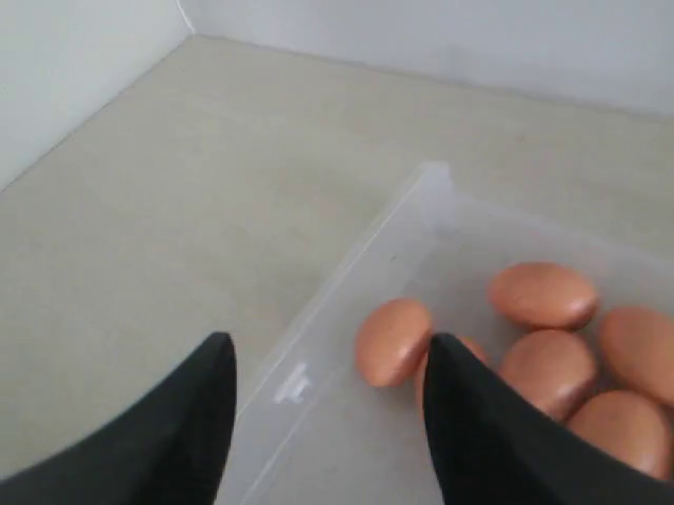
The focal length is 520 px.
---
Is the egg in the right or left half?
Right.
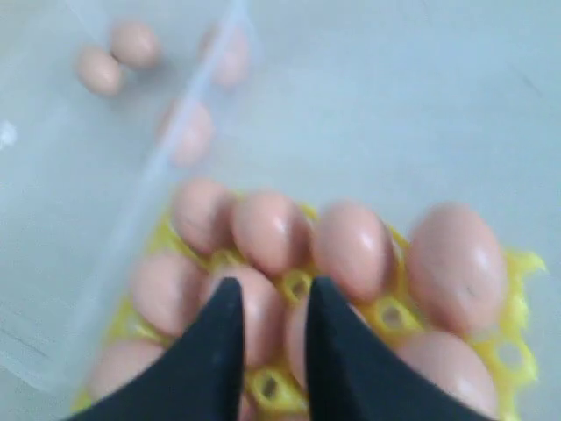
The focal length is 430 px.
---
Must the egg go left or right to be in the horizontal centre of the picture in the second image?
Left.
